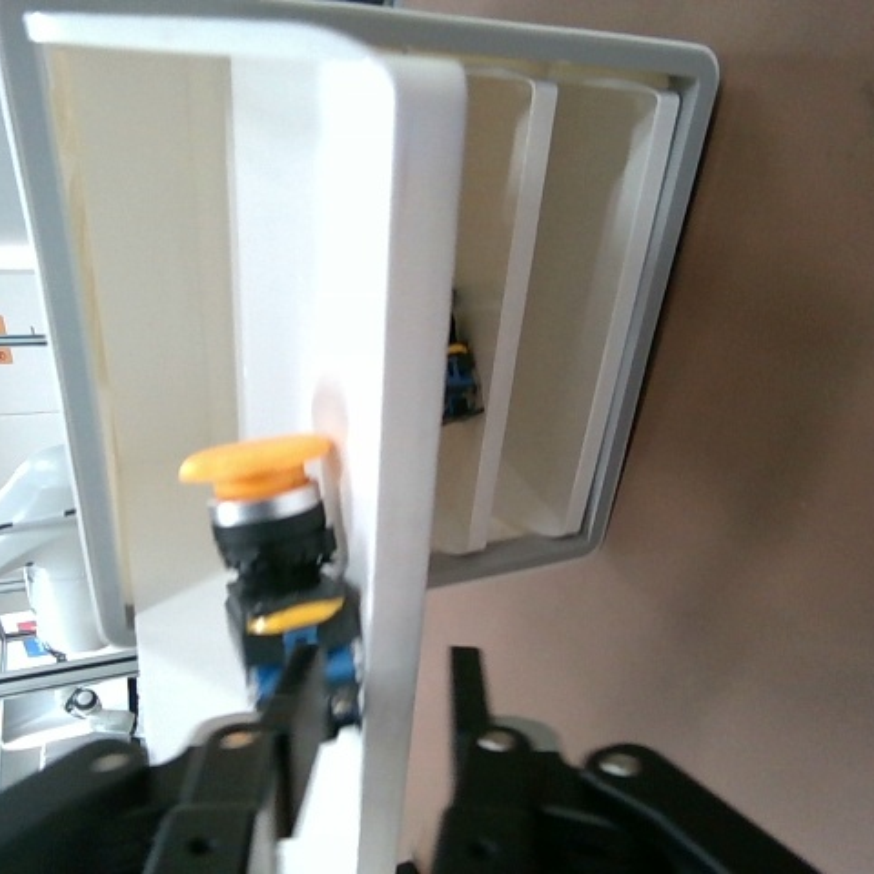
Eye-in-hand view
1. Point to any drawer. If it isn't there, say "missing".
366,363
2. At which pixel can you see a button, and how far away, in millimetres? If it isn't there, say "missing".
272,528, 179 mm
